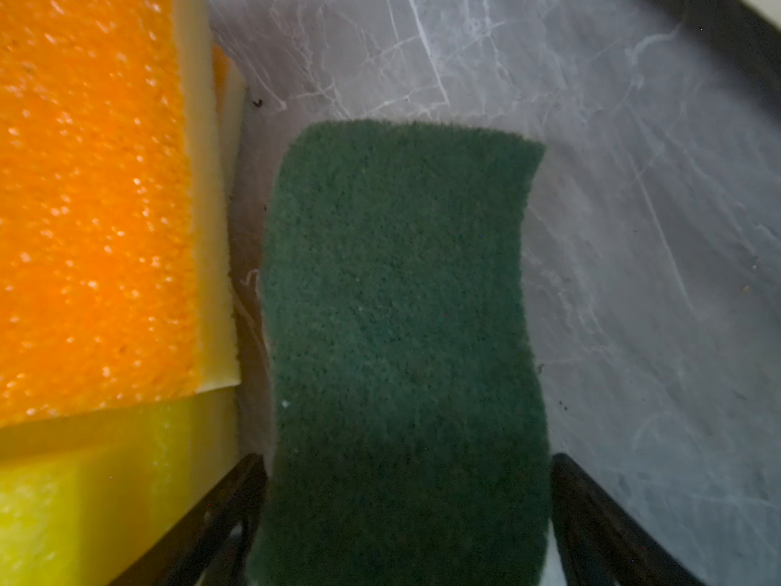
tool tip to the green-topped sponge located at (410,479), distance please
Answer: 0.8 inches
